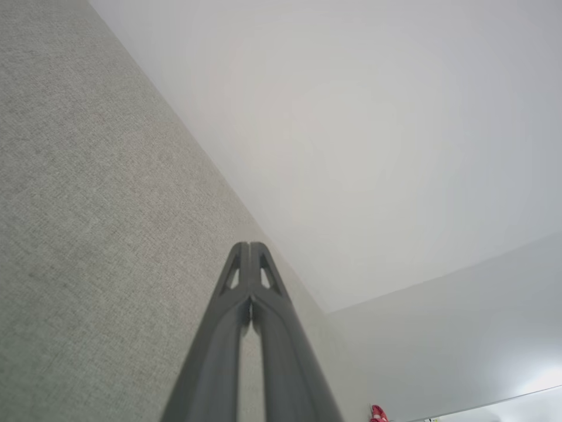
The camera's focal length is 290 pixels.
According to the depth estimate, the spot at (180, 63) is 52 cm from the camera.
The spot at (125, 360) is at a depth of 17 cm.
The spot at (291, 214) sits 71 cm from the camera.
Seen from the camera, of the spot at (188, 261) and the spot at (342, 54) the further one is the spot at (342, 54).
